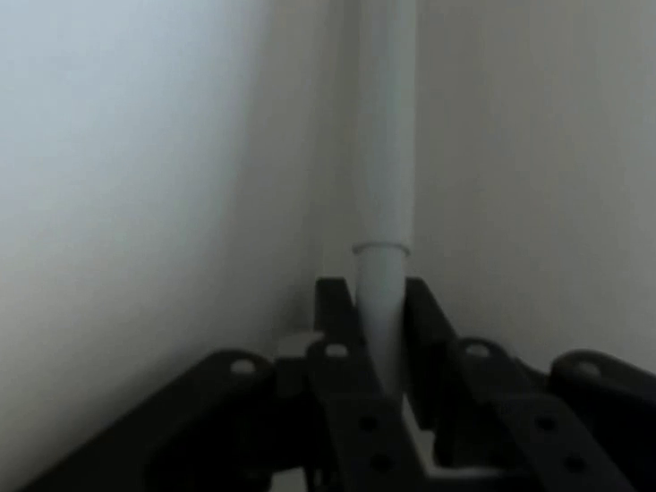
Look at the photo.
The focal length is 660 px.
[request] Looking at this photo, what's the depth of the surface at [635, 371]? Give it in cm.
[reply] 12.7 centimetres
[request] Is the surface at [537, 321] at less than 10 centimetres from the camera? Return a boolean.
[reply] false
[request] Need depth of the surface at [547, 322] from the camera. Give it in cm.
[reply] 18.7 centimetres
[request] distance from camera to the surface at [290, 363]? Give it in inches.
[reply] 5.2 inches
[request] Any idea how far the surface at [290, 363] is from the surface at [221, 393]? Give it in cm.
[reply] 2.4 centimetres
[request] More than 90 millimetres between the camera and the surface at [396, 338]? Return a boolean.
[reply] true
